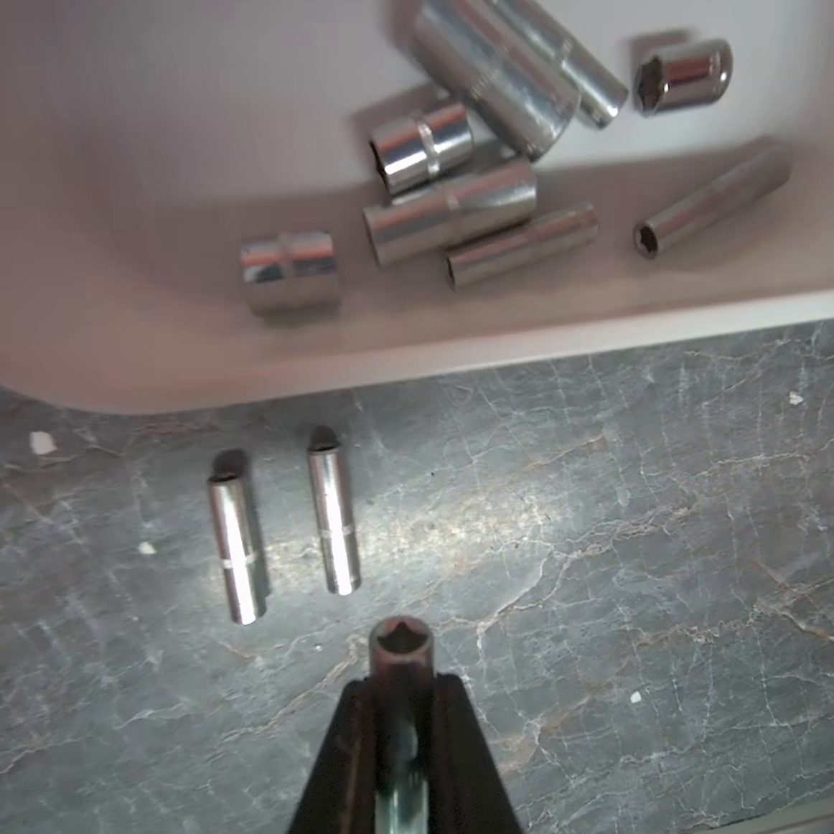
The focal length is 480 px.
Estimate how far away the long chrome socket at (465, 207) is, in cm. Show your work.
Real span: about 4.7 cm
Opposite edges: (370, 239), (535, 184)
Span in the image = sqrt((535 - 370)^2 + (239 - 184)^2) = 174 px
Depth = focal length * real span / span in the image = 480 * 4.7 / 174 = 13.0 cm
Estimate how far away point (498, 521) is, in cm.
17.4
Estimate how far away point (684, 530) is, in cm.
18.5
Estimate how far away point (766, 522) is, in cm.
18.9
